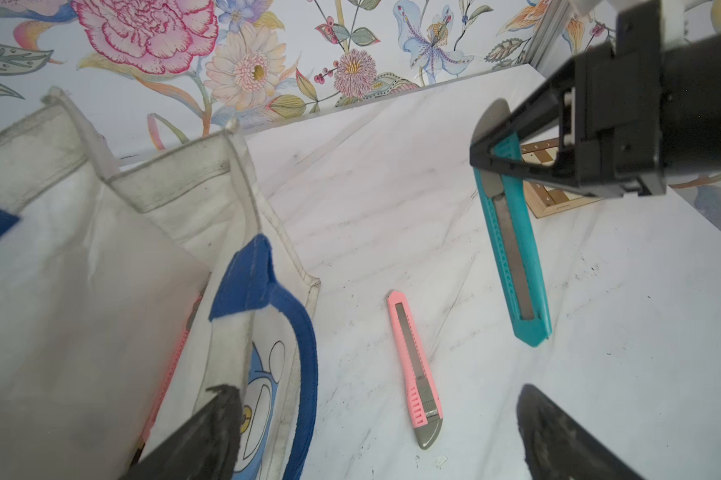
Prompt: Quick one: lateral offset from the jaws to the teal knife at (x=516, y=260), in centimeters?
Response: right by 9.4 centimeters

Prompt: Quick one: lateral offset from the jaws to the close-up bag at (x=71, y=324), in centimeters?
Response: left by 21.8 centimeters

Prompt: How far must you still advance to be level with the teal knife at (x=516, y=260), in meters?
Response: 0.108 meters

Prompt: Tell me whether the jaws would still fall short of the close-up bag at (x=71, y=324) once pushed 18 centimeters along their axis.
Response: no

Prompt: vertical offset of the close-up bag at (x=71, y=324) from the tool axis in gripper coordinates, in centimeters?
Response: down by 4.9 centimeters

